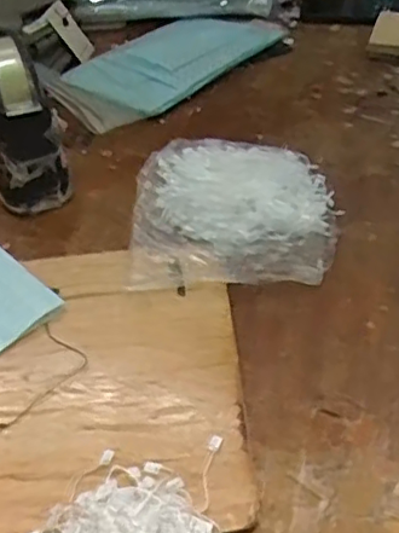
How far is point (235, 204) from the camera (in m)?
0.585
